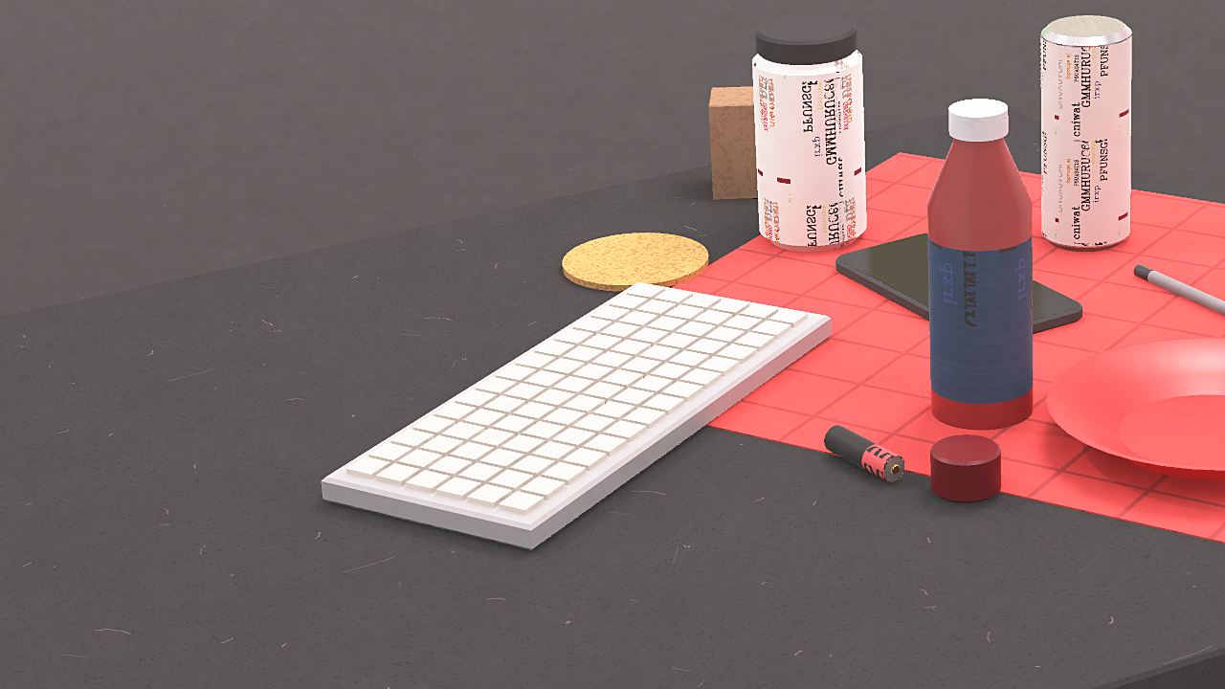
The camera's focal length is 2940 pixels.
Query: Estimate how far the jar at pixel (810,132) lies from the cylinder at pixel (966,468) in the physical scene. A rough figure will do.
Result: 0.4 meters
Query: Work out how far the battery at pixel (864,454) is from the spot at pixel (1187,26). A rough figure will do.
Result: 3.9 meters
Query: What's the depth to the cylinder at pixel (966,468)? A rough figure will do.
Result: 1.4 meters
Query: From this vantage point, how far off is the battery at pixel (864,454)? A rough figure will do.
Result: 1.5 meters
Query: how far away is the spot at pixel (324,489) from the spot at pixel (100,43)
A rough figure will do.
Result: 4.2 meters
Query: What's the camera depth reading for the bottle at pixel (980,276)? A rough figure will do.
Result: 1.5 meters
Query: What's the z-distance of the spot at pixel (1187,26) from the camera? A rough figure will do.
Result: 5.2 meters
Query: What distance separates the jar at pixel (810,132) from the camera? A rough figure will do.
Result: 1.8 meters
